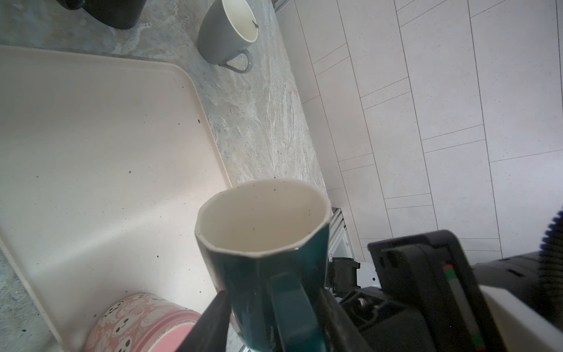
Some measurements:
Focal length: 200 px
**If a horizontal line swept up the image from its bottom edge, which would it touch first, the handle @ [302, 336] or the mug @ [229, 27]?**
the handle

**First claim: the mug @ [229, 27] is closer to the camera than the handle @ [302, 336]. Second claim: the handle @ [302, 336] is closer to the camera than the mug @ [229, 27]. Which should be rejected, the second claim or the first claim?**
the first claim

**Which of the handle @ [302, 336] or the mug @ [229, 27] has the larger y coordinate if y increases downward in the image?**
the handle

